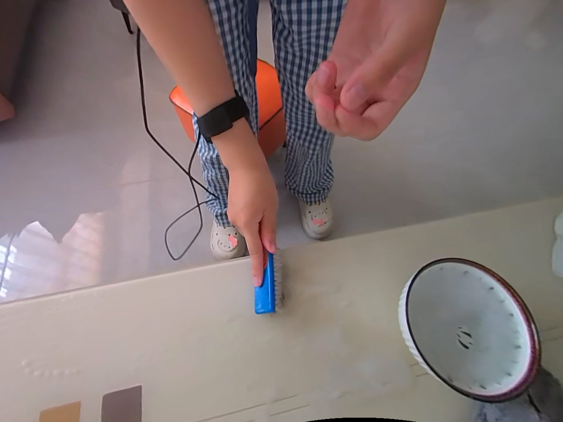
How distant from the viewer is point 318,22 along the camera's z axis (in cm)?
36.7

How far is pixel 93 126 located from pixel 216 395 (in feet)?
6.035

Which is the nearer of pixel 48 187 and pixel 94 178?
pixel 48 187

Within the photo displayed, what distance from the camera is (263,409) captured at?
272 millimetres

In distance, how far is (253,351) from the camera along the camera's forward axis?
29.9 cm

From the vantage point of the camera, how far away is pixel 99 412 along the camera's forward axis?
269 mm

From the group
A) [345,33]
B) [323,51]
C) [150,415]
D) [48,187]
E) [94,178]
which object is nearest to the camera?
[345,33]

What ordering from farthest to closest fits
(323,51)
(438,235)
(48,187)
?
1. (48,187)
2. (438,235)
3. (323,51)

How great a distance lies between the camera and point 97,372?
28.2 cm

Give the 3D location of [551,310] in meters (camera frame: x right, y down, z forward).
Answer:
(0.437, 0.161, 0.414)

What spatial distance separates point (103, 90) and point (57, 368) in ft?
6.195

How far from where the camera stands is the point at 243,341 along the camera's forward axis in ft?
0.999

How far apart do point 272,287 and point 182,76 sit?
0.250 m

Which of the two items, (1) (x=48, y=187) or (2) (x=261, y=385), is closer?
(2) (x=261, y=385)

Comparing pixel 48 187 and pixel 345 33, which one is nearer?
pixel 345 33

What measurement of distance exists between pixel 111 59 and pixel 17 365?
6.661 feet

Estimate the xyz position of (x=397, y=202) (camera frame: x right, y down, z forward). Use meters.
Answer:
(0.460, -0.035, 1.017)

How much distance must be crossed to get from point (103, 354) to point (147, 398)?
7.1 cm

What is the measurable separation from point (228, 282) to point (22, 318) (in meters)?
0.239

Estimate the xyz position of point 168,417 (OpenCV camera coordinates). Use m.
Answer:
(-0.118, 0.217, 0.268)

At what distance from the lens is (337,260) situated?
1.170 feet

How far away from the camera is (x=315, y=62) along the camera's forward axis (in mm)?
430

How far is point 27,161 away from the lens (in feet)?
4.541
